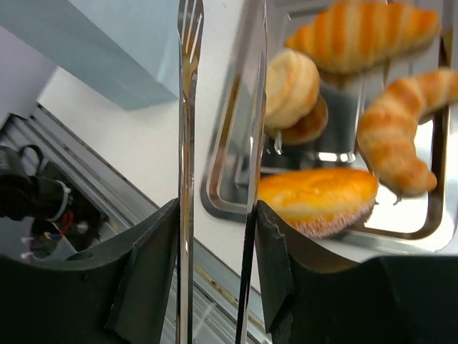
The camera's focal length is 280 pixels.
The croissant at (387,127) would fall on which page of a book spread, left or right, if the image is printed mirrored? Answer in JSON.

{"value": "left"}

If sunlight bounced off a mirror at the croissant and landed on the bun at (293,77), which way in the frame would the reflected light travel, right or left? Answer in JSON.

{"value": "left"}

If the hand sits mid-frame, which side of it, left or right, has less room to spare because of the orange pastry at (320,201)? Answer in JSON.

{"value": "right"}

